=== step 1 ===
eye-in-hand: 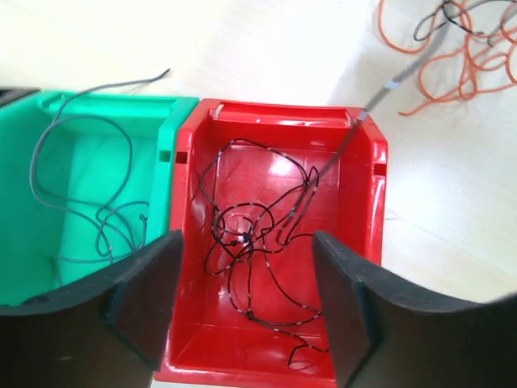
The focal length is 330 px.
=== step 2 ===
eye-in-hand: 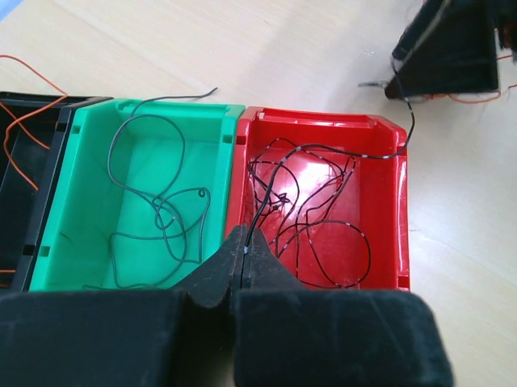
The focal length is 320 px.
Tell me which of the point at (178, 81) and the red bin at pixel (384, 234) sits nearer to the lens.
the red bin at pixel (384, 234)
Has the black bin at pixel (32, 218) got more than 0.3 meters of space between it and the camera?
no
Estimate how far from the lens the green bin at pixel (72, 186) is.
0.221 meters
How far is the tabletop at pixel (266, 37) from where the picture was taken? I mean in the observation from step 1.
0.281 meters
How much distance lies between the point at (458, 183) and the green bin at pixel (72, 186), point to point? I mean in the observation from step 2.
0.324 meters
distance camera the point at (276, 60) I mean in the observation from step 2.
0.331 meters
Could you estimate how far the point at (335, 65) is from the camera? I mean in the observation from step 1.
0.275 meters
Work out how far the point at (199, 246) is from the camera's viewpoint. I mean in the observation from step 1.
0.219 meters
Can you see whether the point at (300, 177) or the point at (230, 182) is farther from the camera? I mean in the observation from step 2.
the point at (300, 177)
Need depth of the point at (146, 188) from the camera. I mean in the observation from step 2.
0.296 meters
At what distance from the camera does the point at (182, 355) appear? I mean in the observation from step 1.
0.187 meters
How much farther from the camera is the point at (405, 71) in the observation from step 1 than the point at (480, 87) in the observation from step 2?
0.053 meters
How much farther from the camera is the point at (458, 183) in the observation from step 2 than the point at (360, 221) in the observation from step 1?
0.096 meters
